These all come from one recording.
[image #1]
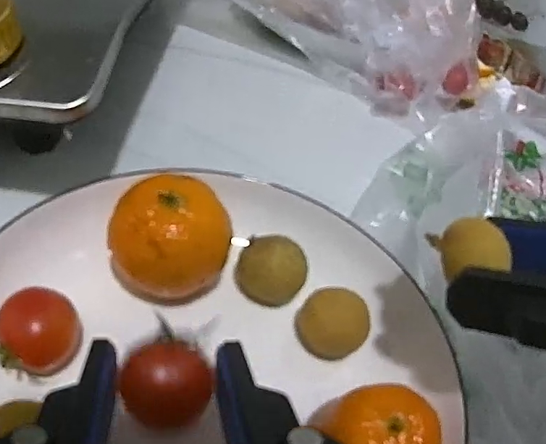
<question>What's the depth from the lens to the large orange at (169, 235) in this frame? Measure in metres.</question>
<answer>~0.139 m</answer>
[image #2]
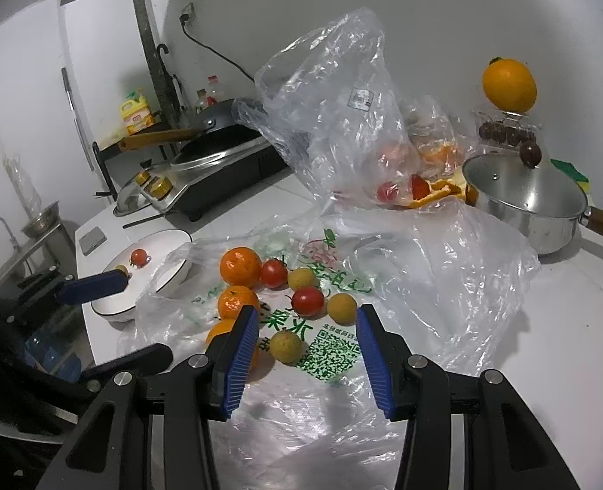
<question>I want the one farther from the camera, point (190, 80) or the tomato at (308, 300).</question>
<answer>Point (190, 80)</answer>
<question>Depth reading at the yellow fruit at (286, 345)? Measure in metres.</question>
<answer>~0.190 m</answer>
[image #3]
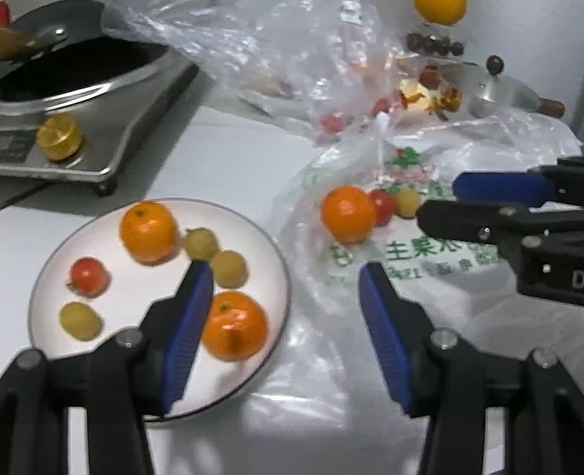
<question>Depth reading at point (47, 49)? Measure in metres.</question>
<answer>~0.333 m</answer>
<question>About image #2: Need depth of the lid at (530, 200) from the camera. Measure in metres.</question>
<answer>~0.203 m</answer>
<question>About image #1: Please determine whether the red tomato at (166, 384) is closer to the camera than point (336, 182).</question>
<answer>Yes</answer>
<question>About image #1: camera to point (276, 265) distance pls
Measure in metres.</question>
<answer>~0.159 m</answer>
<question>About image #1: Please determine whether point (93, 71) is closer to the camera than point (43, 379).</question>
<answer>No</answer>
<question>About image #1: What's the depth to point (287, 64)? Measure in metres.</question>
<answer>~0.357 m</answer>
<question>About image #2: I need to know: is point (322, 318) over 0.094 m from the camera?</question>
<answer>Yes</answer>
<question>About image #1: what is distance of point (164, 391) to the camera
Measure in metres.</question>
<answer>~0.102 m</answer>
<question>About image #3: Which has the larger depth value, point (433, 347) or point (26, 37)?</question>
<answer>Point (26, 37)</answer>
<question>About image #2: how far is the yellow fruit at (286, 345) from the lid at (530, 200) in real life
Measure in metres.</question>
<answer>~0.287 m</answer>
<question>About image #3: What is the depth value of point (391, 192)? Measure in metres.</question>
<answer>~0.326 m</answer>
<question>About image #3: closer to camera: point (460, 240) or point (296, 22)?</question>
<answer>Point (460, 240)</answer>
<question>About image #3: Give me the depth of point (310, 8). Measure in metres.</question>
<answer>~0.331 m</answer>
